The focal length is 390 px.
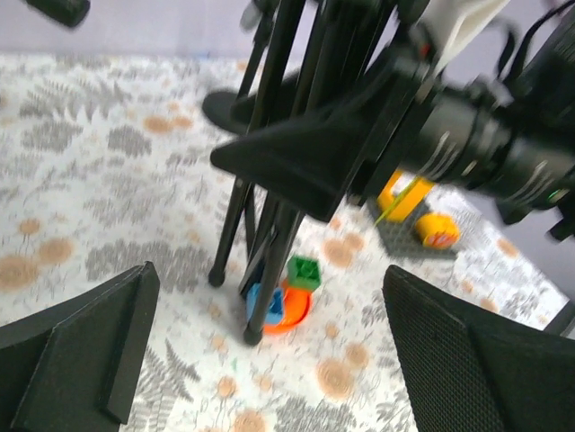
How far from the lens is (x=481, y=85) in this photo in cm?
22.1

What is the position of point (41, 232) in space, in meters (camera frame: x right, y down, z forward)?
(-0.246, 0.017, 0.376)

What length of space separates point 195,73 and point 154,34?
9.0 cm

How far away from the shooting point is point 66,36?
56.8cm

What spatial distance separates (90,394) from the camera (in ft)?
0.303

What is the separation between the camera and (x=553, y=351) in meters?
0.063

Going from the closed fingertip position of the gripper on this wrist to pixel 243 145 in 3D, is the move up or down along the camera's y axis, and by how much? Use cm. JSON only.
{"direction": "up", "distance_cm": 6.0}

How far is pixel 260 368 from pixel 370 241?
264 mm

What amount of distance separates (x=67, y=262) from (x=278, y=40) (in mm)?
295

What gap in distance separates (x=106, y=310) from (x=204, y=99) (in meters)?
0.570

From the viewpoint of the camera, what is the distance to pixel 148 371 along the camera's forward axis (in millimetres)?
331

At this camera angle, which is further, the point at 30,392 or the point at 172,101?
the point at 172,101

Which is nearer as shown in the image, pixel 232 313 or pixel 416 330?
pixel 416 330

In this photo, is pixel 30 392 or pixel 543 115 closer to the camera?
pixel 30 392

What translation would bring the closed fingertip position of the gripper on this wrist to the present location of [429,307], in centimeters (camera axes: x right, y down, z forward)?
(4.5, 0.4, -4.5)

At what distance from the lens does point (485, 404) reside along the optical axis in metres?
0.077

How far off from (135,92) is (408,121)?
509 millimetres

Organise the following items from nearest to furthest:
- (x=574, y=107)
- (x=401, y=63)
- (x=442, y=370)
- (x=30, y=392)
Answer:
(x=30, y=392) < (x=442, y=370) < (x=401, y=63) < (x=574, y=107)

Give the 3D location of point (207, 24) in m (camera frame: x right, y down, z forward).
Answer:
(-0.144, -0.346, 0.695)

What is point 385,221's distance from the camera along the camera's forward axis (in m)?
0.591

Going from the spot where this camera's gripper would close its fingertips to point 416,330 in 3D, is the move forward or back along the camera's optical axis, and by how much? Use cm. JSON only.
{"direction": "back", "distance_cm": 3.5}

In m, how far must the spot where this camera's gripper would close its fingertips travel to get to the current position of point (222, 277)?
0.268

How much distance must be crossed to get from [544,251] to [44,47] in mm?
924

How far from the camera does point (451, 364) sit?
9.2 centimetres

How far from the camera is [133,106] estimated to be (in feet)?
1.834

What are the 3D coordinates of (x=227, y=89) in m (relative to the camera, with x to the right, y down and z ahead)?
(-0.102, -0.215, 0.656)

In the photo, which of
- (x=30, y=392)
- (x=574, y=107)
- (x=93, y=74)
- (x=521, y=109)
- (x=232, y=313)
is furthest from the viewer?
(x=93, y=74)
